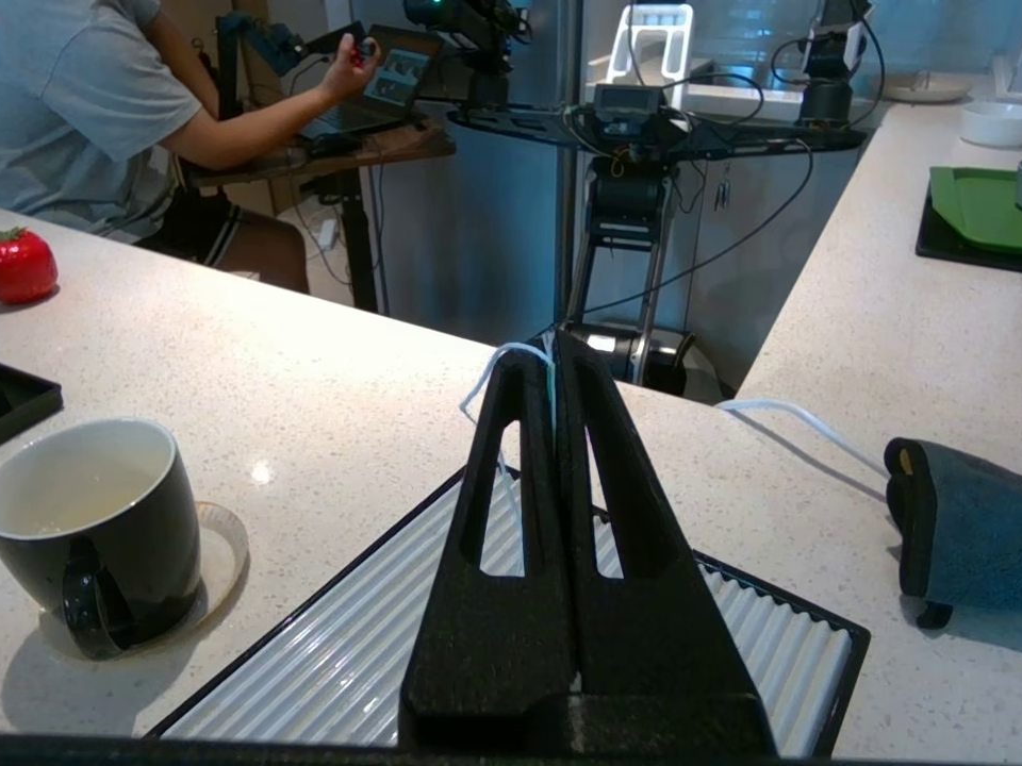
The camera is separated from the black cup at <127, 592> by 34 centimeters.
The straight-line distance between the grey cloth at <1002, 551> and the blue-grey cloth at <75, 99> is 135 centimeters.
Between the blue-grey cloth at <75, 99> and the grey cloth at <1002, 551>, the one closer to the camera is the grey cloth.
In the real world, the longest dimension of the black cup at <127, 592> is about 12 centimeters.
